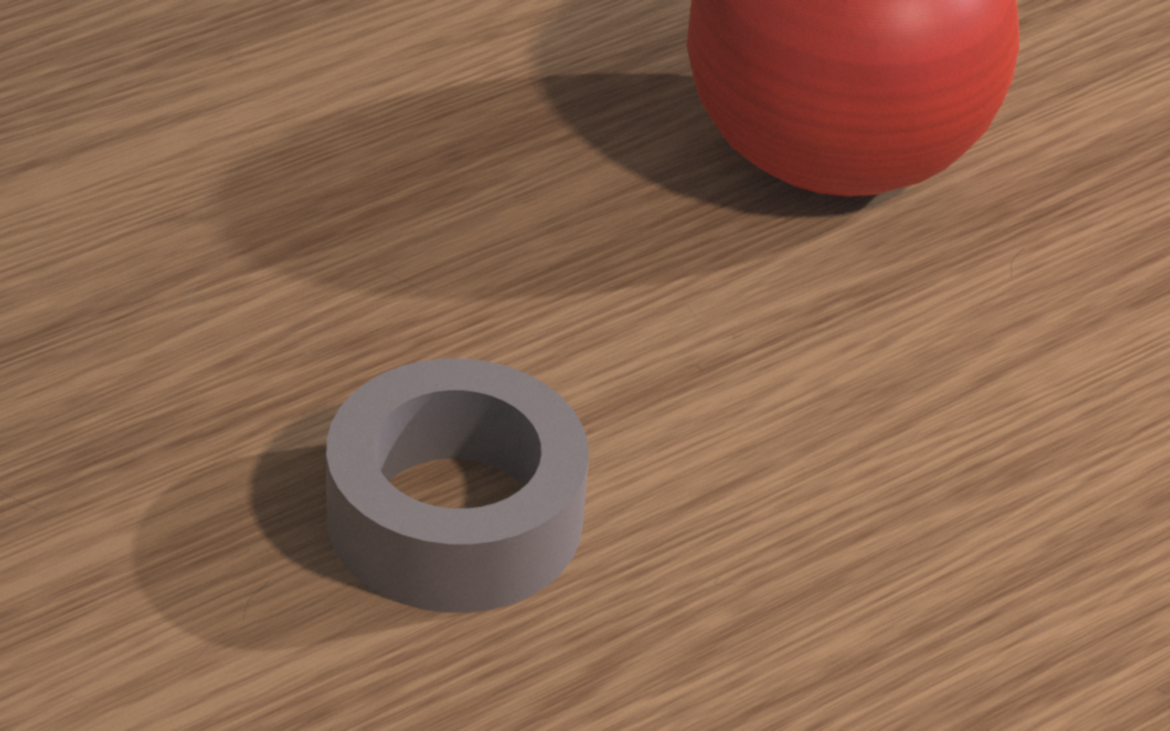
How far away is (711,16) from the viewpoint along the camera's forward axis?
1.978 feet

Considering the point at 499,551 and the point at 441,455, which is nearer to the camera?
the point at 499,551

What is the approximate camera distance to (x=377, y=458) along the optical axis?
1.795ft

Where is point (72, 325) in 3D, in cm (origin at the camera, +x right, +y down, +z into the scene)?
(-10.6, -0.8, 58.6)

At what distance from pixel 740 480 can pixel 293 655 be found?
0.099 metres

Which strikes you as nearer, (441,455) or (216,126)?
(441,455)

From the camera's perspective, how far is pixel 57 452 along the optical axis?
559 millimetres

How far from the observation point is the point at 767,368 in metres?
0.589

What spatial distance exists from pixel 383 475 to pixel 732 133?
0.416 feet

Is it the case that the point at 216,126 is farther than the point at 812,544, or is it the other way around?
the point at 216,126

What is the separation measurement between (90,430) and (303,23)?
0.142 meters

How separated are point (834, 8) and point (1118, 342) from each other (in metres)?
0.094

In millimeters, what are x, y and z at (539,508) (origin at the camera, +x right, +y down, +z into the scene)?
(-8, 27, 530)

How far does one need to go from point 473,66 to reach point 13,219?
0.115 meters

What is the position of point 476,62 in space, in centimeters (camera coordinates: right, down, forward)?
(-2.5, -7.1, 65.9)

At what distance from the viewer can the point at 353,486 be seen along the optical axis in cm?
53.1

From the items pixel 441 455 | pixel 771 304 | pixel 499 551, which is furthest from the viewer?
pixel 771 304

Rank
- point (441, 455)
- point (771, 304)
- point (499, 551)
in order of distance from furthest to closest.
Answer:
point (771, 304) > point (441, 455) > point (499, 551)

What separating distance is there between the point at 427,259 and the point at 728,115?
72 millimetres

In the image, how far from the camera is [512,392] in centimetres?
55.2

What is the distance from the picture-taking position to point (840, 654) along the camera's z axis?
1.749 feet

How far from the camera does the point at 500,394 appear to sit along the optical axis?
1.809ft

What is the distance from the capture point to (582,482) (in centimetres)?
53.6
